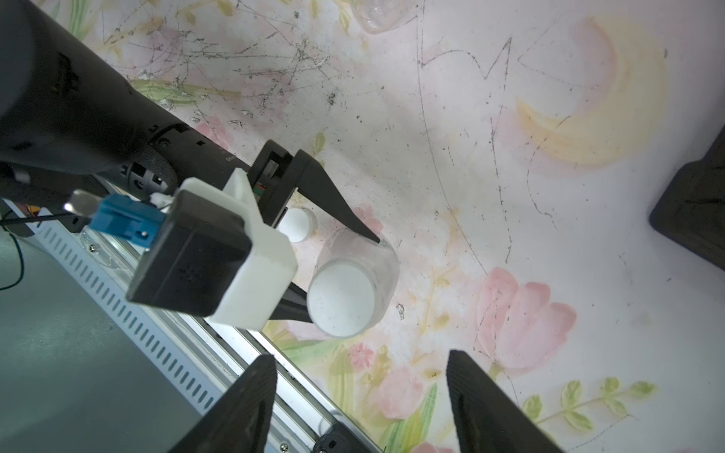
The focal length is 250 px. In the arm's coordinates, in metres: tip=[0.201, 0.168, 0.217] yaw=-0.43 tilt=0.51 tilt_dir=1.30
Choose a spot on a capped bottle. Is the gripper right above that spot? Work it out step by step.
Capped bottle: at (353, 286)
Spot straight below the gripper: (367, 325)
Offset right in the image ≈ -0.008 m
Offset up in the image ≈ 0.020 m
Image right, in the arm's axes = (cos(yaw), sin(yaw)) = (cos(-0.43), sin(-0.43)) = (0.909, -0.417)
Image up, in the arm's axes = (-sin(yaw), cos(yaw)) = (0.417, 0.909)
Move = offset right * image right + offset up * image up = -0.008 * (0.909, -0.417) + 0.020 * (0.417, 0.909) = (0.001, 0.022) m
New position = tip + move = (0.201, 0.168) + (0.001, 0.022) = (0.202, 0.190) m
Length of the move = sqrt(0.001^2 + 0.022^2) = 0.022 m
Lined up (within 0.02 m)? 0.022 >= 0.02, so no
